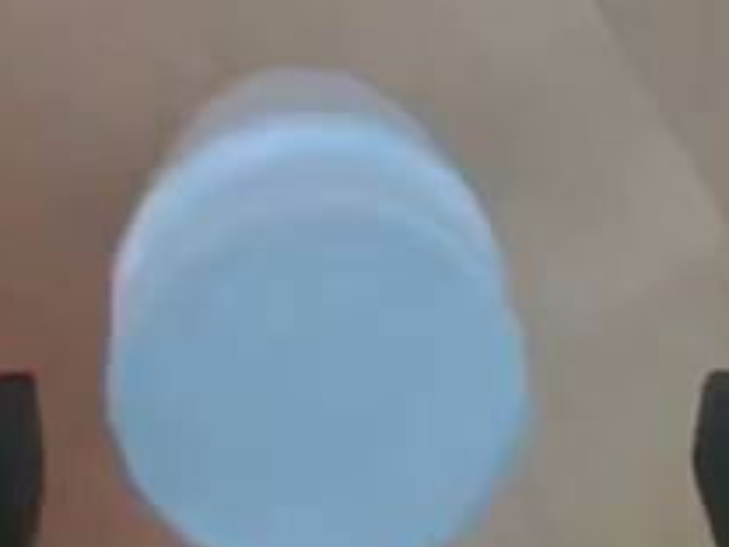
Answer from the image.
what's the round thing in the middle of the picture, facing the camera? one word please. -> lid
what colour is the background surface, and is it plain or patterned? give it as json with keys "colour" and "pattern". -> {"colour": "brownish beige", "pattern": "plain"}
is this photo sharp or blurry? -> it's pretty blurry, with soft edges and little fine detail.
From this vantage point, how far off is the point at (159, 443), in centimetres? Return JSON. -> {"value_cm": 9.8}
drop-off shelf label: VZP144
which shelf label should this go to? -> shelf VZP144
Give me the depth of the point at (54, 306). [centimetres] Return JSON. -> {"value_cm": 16.9}
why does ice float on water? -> ice is less dense than liquid water because water expands when it freezes.
